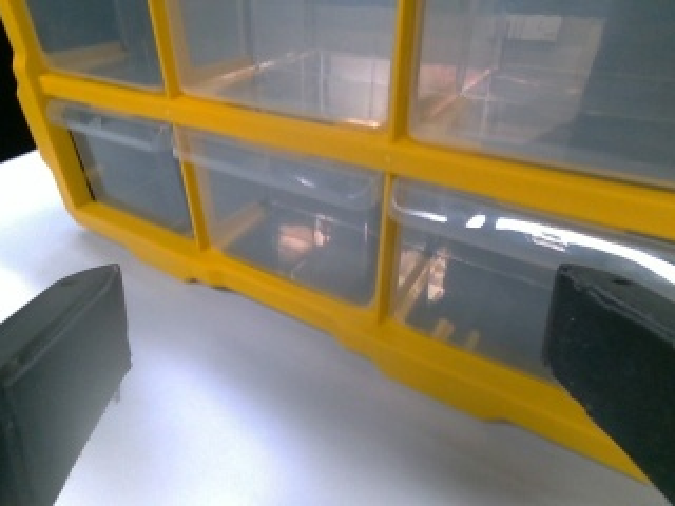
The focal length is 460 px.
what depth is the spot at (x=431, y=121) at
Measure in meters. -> 0.171m
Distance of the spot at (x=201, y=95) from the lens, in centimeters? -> 22.0cm
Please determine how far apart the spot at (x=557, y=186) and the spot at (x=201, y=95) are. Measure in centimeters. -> 16.2cm
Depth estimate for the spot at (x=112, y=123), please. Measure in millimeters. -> 253mm
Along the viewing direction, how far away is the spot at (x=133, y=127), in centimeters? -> 24.6cm
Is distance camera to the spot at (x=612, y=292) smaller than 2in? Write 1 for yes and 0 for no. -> 0
